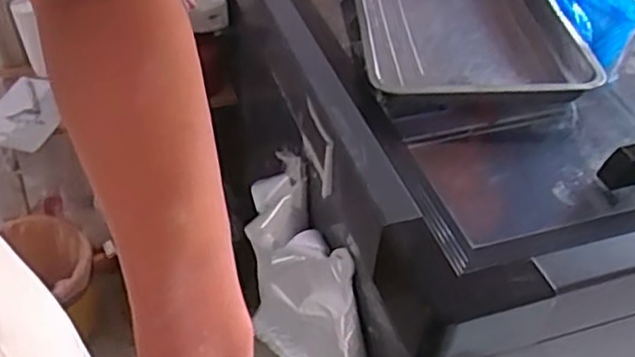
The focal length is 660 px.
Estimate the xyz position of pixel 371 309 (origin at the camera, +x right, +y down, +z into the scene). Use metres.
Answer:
(0.063, 0.153, 0.775)

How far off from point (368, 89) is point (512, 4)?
29.9cm

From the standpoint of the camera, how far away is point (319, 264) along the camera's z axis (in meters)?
0.850

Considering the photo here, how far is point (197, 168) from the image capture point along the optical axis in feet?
1.289

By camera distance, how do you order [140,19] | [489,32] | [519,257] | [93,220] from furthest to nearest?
1. [93,220]
2. [489,32]
3. [519,257]
4. [140,19]

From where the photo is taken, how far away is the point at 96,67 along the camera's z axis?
37.2 cm

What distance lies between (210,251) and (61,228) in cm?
117.2

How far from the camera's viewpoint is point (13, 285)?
1.603 feet

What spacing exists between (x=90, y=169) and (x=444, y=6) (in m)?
0.718

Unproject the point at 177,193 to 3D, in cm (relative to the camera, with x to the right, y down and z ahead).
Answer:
(-7.9, 0.8, 37.5)

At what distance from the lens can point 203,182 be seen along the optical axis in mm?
393

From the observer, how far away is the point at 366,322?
2.584 feet

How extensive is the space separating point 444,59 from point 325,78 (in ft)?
0.614

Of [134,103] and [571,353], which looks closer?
[134,103]

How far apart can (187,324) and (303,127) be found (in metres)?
0.494

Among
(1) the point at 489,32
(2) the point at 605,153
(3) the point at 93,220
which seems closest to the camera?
(2) the point at 605,153

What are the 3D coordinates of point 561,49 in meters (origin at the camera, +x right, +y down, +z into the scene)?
(0.329, -0.175, 0.888)

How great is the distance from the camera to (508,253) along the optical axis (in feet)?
2.050

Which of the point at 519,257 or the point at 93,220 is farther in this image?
the point at 93,220

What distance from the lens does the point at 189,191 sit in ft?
1.251

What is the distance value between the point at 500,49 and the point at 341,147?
1.074 ft

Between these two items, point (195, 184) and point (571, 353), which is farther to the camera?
point (571, 353)

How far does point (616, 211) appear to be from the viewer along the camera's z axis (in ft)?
2.548
